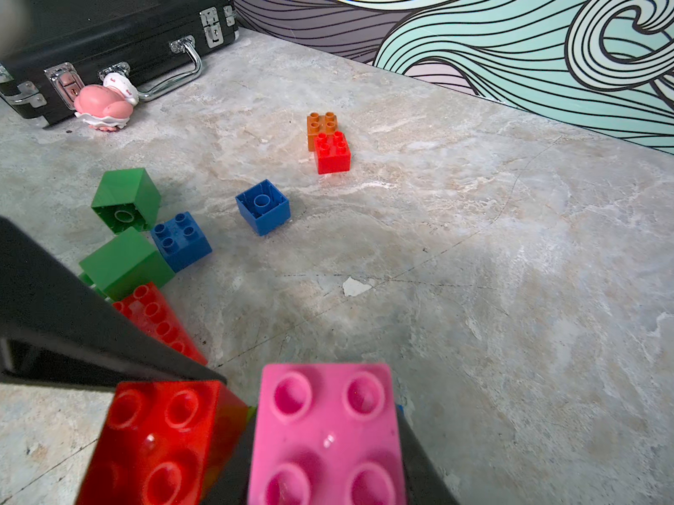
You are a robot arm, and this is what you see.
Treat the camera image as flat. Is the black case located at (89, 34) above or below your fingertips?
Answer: In the camera image, the black case located at (89, 34) is above the fingertips.
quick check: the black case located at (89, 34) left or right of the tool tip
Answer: Left.
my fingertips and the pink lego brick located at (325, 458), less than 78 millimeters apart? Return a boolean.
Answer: True
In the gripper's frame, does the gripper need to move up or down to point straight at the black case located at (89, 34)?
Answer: In the gripper's own frame, pointing straight at the black case located at (89, 34) requires the gripper to move up.
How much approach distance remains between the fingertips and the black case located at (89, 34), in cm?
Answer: The black case located at (89, 34) is 31 centimeters ahead.
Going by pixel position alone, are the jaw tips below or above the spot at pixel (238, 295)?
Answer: The jaw tips appear below the spot at pixel (238, 295) in the image.
